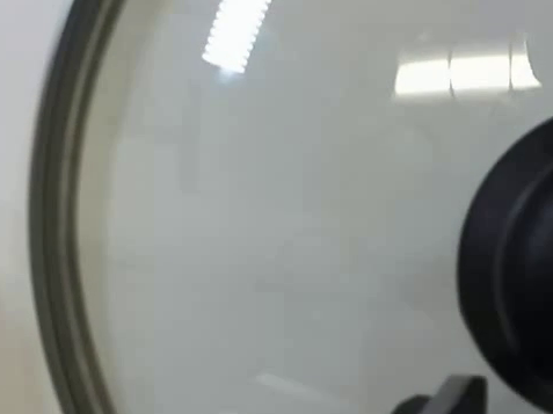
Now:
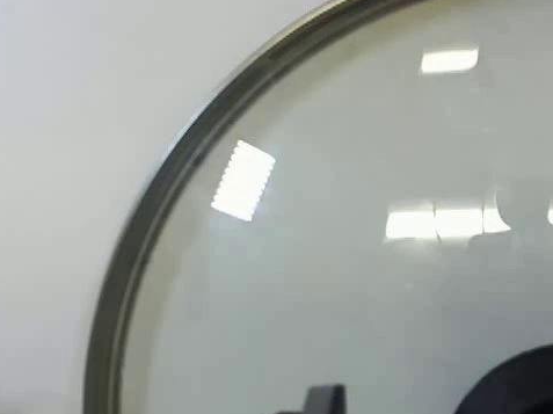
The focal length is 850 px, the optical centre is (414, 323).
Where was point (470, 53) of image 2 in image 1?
out of view
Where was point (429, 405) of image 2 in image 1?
[446, 214]
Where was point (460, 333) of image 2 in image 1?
[486, 123]
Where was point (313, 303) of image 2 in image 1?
[306, 87]
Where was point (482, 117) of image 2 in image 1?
out of view
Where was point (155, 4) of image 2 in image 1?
out of view
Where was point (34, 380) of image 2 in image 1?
out of view
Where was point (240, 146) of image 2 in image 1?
out of view
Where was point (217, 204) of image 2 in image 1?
out of view
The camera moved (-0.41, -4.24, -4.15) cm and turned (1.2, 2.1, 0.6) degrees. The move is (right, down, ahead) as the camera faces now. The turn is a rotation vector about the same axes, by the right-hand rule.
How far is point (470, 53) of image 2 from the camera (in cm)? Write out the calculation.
Match in image 1: out of view, so can't triangulate
Depth by eye ≈ 21.9 cm
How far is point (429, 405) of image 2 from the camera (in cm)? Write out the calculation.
Match in image 1: (446, 214)
Lens distortion: small
Without the rotation = (446, 214) rotated by (-1.2, -2.1, -0.6) degrees = (414, 232)
Disparity in y = 232 - 405 = -173 px
Pixels from centre = 232 - 323 = -91 px
Depth = (focal length * move down - pixels from centre * move ahead) / disparity = (850 * (-4.24) - (-91) * (-4.15)) / (-173) = (-3604 - 377.65) / (-173) = -3981.65 / (-173) = 23.0 cm
